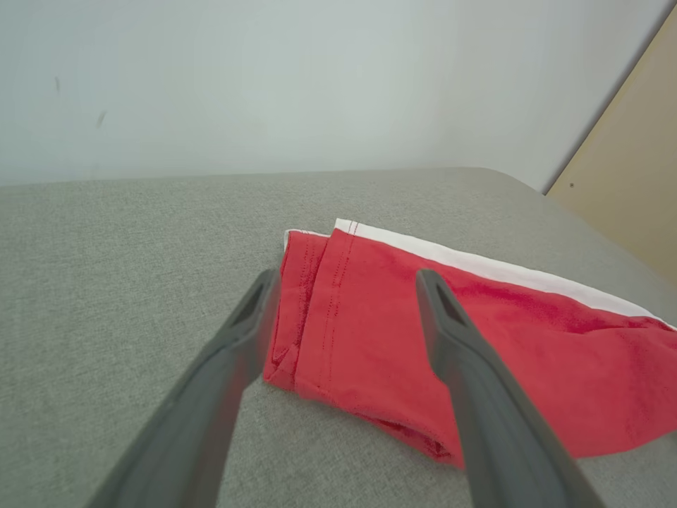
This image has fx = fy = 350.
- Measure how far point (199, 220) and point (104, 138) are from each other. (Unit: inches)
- 7.9 in
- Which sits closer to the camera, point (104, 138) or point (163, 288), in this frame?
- point (163, 288)
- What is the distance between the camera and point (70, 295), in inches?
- 7.3 in
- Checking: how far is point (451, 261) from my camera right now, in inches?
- 10.4 in
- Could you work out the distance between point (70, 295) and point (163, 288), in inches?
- 1.8 in
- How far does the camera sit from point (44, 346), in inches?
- 6.3 in
